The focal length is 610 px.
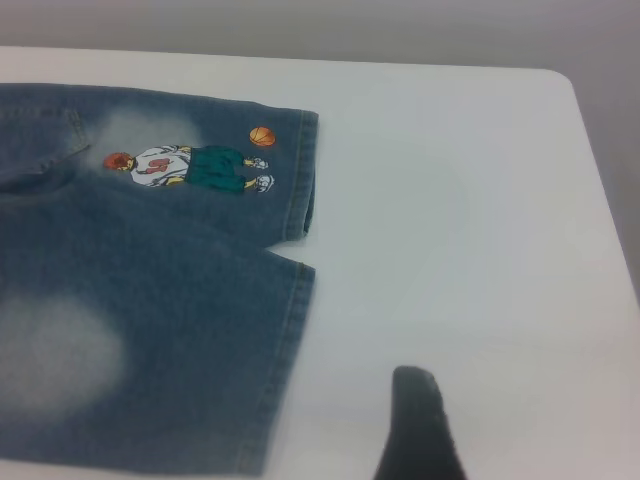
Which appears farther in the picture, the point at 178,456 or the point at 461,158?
the point at 461,158

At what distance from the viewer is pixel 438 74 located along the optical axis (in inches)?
28.85

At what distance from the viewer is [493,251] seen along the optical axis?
0.564 m

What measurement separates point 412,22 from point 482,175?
0.271 metres

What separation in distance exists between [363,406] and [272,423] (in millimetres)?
71

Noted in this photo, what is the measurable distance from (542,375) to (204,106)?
0.445 metres

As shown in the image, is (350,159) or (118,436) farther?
(350,159)

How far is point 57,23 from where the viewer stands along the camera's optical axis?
81.7 cm

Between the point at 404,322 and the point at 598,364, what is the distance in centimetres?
15.6

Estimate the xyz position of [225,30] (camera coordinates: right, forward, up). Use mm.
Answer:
(-119, 812, 286)

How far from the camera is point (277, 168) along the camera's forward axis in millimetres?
625

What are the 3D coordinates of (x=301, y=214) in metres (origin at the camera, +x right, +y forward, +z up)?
(-0.013, 0.587, 0.030)

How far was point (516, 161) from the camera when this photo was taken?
0.639 metres

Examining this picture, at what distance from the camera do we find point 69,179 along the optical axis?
1.956ft

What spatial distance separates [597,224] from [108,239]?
45.5 cm

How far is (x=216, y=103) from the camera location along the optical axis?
0.687 metres

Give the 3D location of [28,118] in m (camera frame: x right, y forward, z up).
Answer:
(-0.301, 0.646, 0.134)

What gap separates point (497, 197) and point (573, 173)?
0.090 meters

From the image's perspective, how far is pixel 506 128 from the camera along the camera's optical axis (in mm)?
671

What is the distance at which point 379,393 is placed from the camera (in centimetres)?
47.4
